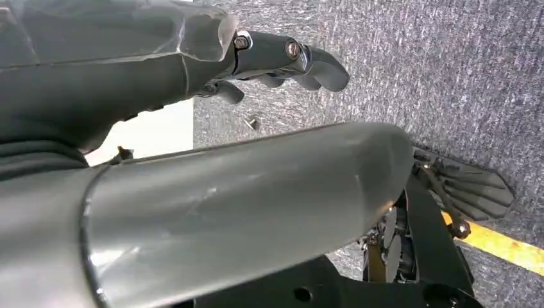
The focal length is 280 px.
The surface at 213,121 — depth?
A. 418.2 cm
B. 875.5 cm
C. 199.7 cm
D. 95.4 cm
D.
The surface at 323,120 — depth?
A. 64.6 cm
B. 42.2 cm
A.
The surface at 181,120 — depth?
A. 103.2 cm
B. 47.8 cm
A.
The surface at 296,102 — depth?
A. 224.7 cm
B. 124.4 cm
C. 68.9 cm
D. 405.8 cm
C.
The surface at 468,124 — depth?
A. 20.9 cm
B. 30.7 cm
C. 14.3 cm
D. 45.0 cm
D.
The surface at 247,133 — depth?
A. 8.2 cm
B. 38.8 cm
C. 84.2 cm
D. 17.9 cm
C.
